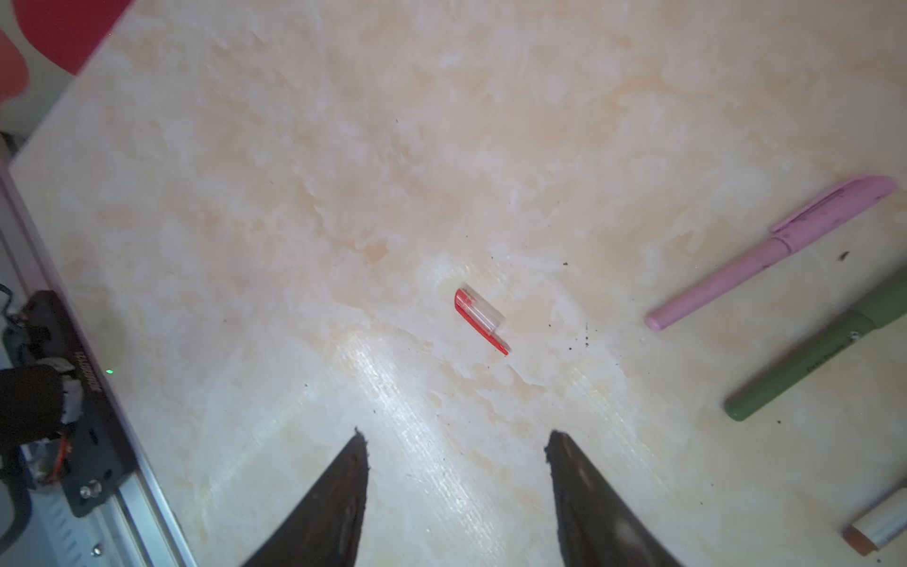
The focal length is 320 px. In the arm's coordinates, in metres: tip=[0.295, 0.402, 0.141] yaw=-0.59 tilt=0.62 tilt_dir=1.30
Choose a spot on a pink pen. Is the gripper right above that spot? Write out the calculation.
Pink pen: pixel (757, 261)
Spot straight below the gripper: (495, 369)
Error right in the picture: about 0.150 m
Error up in the picture: about 0.063 m
Picture right, in the arm's axes = (cos(yaw), sin(yaw)) = (cos(-0.59), sin(-0.59)) = (0.831, -0.556)
Picture up, in the arm's axes = (-sin(yaw), cos(yaw)) = (0.556, 0.831)
Move = error right * picture right + error up * picture up = 0.150 * (0.831, -0.556) + 0.063 * (0.556, 0.831) = (0.160, -0.031) m
Target = tip + move = (0.295, 0.402) + (0.160, -0.031) = (0.455, 0.371) m
Length of the move = sqrt(0.160^2 + (-0.031)^2) = 0.163 m
Lined up (within 0.02 m)? 0.163 >= 0.02, so no
